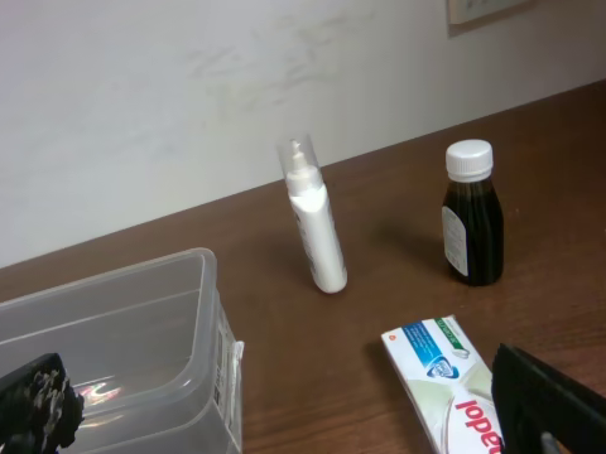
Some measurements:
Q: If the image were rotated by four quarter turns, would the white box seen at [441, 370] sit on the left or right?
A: Right.
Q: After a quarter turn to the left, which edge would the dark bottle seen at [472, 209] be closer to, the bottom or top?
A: Top.
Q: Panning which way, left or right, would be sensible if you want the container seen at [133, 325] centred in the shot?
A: Left.
